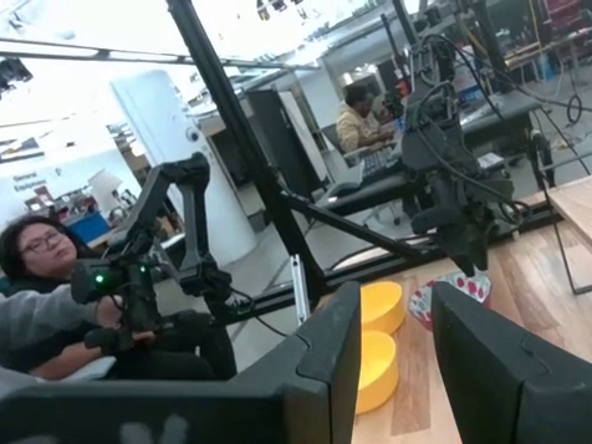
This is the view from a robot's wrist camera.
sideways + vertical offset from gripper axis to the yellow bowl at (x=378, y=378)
1.4 centimeters to the right and 28.1 centimeters down.

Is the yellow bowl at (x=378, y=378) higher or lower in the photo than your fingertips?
Lower.

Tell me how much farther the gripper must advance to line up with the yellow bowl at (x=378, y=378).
Approximately 28.9 centimeters.

